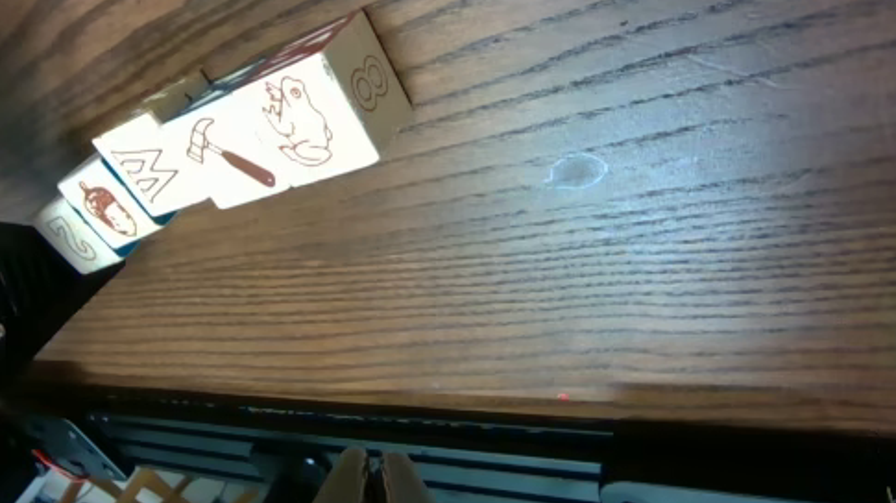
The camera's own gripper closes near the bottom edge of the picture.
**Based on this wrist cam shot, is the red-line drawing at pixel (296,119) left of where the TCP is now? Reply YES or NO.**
YES

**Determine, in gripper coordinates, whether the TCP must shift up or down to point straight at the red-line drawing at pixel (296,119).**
up

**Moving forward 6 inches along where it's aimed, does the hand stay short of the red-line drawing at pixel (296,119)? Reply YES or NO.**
NO

